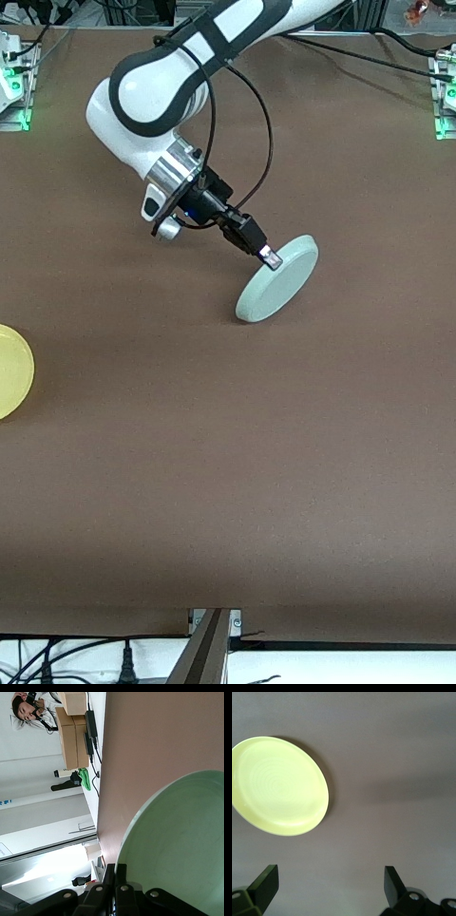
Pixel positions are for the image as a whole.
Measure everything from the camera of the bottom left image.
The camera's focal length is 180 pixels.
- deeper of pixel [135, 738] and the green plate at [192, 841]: Pixel [135, 738].
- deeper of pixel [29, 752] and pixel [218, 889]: Pixel [29, 752].
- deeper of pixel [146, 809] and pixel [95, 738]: Pixel [95, 738].
